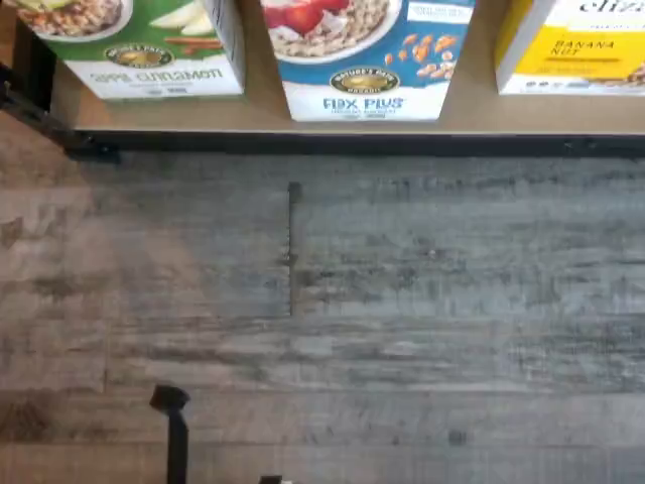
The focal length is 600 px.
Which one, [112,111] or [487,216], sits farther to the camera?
[487,216]

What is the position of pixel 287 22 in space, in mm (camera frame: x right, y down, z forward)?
(-27, -141, 374)

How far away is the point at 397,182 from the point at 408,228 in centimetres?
4.7

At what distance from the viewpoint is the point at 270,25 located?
1.237 feet

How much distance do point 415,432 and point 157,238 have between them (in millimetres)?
311

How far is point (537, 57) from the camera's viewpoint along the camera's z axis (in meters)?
0.448

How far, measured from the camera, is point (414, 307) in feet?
1.896

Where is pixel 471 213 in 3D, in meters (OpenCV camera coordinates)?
(0.135, -0.038, 0.587)

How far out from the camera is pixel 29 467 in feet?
1.920

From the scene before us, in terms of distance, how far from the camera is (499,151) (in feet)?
1.869

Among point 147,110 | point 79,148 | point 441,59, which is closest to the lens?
point 441,59

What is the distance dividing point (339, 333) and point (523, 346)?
0.172 meters

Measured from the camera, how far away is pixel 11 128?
629 millimetres

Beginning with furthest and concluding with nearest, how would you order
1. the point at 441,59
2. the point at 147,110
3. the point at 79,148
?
the point at 79,148 → the point at 147,110 → the point at 441,59

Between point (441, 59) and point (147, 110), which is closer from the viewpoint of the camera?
point (441, 59)

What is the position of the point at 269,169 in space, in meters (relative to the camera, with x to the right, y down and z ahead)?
(-0.061, -0.083, 0.605)

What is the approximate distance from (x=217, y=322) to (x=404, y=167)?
237mm

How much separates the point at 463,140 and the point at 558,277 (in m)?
0.161

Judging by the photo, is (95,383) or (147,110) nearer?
(147,110)

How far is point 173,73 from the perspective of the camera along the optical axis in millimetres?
478

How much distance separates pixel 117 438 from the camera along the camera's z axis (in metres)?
0.583

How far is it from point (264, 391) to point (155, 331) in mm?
121

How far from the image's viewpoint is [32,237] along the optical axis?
2.008 feet
